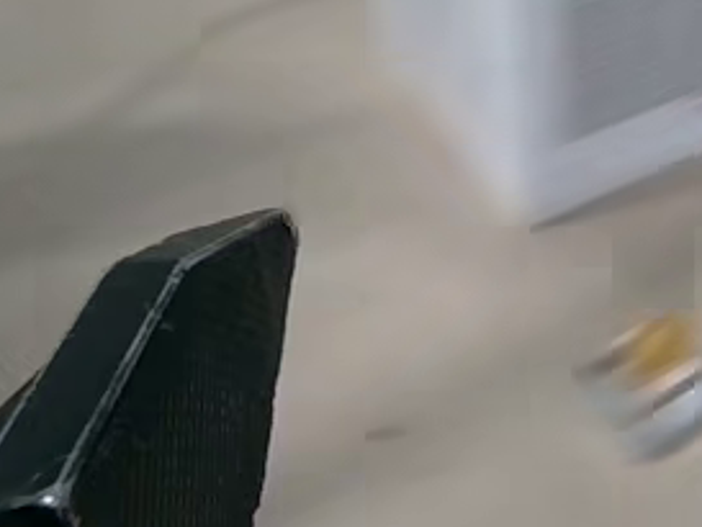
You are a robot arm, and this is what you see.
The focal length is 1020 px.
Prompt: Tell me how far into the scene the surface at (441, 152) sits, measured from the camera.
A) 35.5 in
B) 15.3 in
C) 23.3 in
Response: B

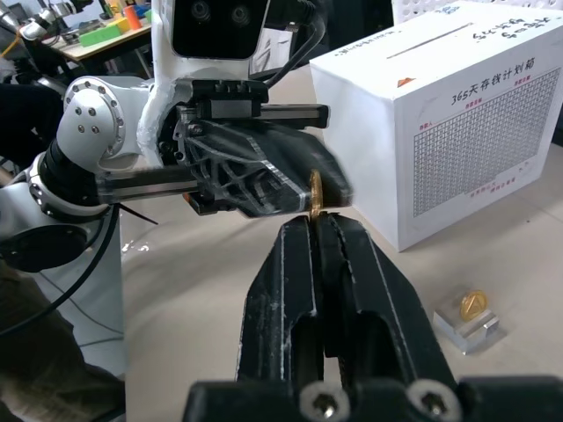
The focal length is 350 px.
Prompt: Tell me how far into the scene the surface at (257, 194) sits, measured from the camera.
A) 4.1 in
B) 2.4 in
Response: A

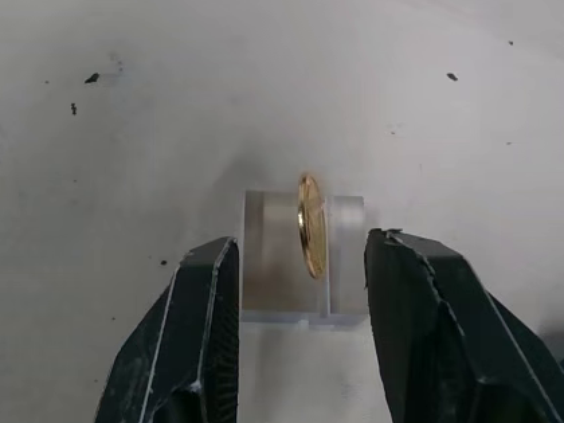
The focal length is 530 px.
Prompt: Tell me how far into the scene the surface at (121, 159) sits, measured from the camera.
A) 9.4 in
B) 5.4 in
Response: B

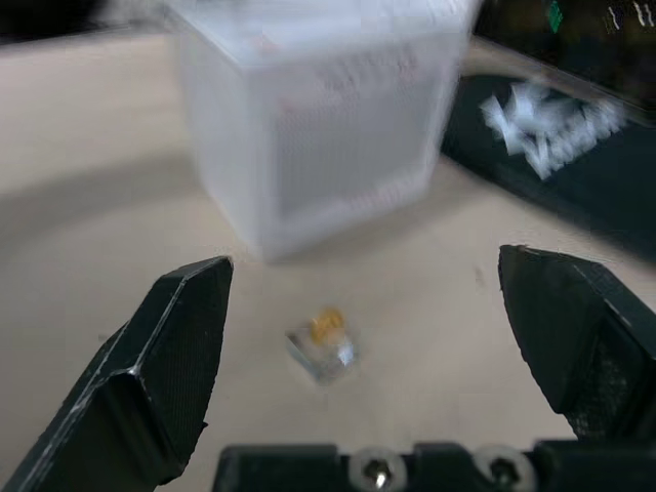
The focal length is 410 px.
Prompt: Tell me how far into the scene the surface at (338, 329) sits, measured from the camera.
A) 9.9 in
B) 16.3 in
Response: A

